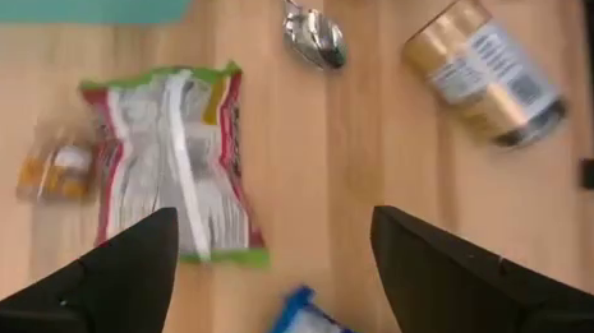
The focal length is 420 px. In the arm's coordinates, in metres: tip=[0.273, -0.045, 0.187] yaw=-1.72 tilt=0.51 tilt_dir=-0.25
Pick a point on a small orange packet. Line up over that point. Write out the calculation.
Small orange packet: at (61, 166)
Going straight down, the gripper lands at: (244, 224)
Error right in the image ≈ -0.119 m
Error up in the image ≈ 0.036 m
Image right, in the arm's axes = (cos(yaw), sin(yaw)) = (cos(-1.72), sin(-1.72)) = (-0.149, -0.989)
Image up, in the arm's axes = (-sin(yaw), cos(yaw)) = (0.989, -0.149)
Move = error right × image right + error up × image up = -0.119 × (-0.149, -0.989) + 0.036 × (0.989, -0.149) = (0.053, 0.112) m
Target = tip + move = (0.273, -0.045) + (0.053, 0.112) = (0.326, 0.067) m
Distance to move = √(0.053² + 0.112²) = 0.124 m
Lined up before the move (within 0.02 m)? 0.124 ≥ 0.02, so no
